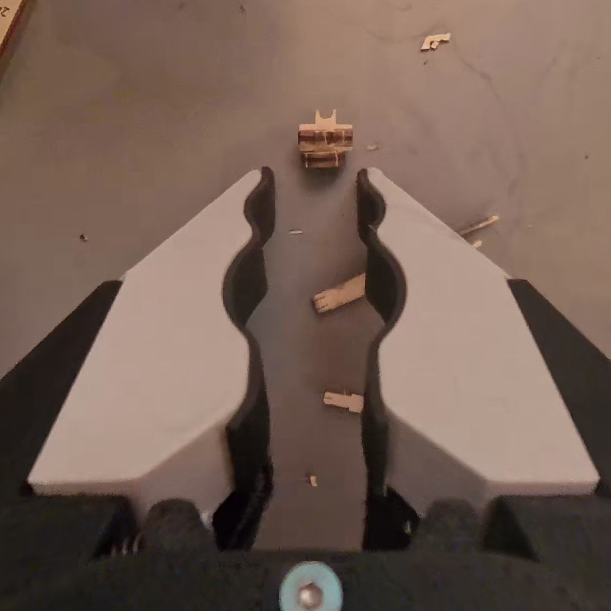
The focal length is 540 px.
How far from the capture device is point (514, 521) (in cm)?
6.4

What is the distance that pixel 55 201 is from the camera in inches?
6.17

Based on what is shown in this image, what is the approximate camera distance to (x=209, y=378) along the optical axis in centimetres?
7.8

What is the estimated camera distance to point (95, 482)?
0.067m

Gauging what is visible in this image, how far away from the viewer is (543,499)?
0.214 ft

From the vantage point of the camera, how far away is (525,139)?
150 mm

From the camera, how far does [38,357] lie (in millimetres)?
81

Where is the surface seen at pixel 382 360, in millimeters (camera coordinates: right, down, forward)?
(11, 7, 80)

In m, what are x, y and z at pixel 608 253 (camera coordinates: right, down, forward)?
(0.088, -0.016, 0.153)

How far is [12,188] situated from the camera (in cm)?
15.7

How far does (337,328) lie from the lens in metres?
0.158
